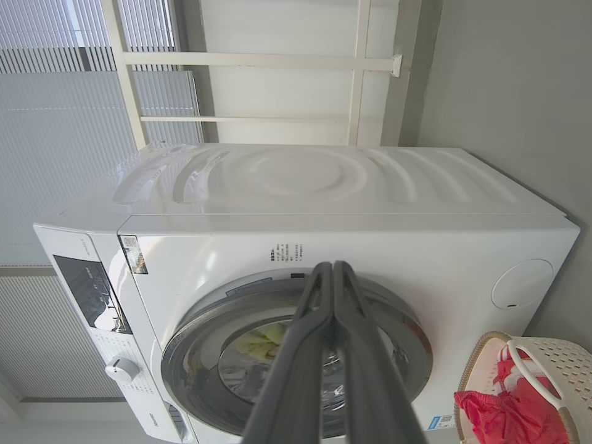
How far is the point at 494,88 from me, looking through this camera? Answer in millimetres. 596 millimetres.
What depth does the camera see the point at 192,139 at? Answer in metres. 1.088 metres.
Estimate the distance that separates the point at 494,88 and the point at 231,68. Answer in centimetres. 76.1 centimetres.
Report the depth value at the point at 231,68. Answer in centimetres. 98.0 centimetres.
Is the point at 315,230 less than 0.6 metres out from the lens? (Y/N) Y.
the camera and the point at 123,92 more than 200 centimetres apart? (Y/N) N.
